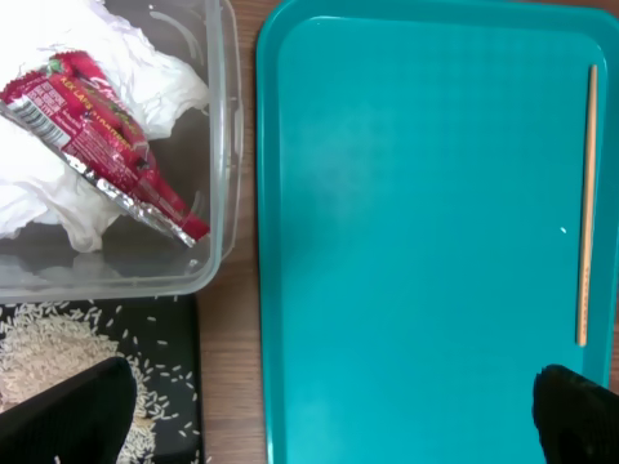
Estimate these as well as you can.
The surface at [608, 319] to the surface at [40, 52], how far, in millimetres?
~464 mm

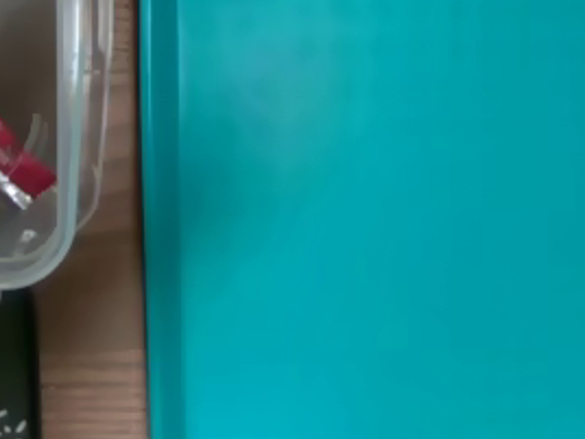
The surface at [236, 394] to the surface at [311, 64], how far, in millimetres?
~156 mm

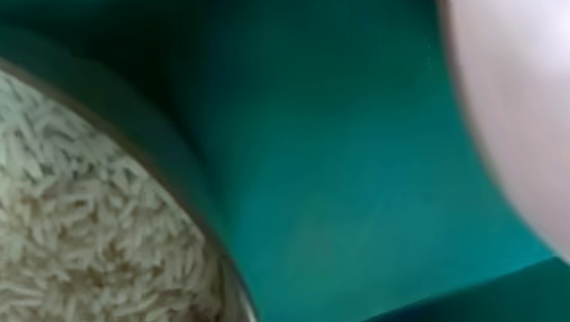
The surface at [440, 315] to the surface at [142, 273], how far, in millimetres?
~69 mm

